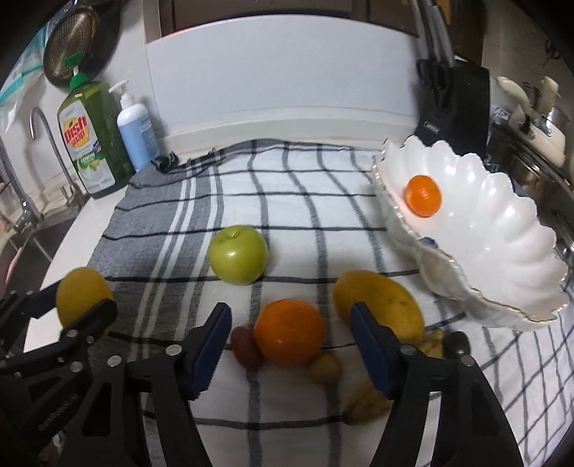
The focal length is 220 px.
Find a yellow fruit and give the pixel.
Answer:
[377, 311]

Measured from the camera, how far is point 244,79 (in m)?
0.30

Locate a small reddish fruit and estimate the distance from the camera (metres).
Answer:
[245, 345], 0.137 metres

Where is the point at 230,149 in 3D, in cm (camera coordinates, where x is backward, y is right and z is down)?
(-31.8, -9.3, -15.3)

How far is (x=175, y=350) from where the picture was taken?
0.07 m

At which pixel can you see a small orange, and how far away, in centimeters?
(423,196), 20.6 centimeters

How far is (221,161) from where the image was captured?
1.039ft

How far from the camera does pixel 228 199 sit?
264 mm

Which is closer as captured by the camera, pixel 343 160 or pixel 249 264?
pixel 249 264

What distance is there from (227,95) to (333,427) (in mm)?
467

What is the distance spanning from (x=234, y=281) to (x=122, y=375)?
12.1 centimetres

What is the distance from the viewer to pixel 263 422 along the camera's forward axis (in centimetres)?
11.3

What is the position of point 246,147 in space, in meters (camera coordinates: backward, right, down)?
(-0.331, -0.070, -0.161)

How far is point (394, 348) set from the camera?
0.07m

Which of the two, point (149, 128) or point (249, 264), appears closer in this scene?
point (249, 264)

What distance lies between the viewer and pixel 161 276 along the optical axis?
0.19 metres

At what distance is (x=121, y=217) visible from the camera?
251 mm

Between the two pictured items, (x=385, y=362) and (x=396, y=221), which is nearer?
(x=385, y=362)

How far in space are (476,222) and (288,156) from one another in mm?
301

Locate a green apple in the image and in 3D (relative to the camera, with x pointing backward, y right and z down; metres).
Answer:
(238, 254), at (-0.160, -0.038, 0.006)

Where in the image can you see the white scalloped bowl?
(502, 252)

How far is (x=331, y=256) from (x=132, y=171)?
39.0 centimetres
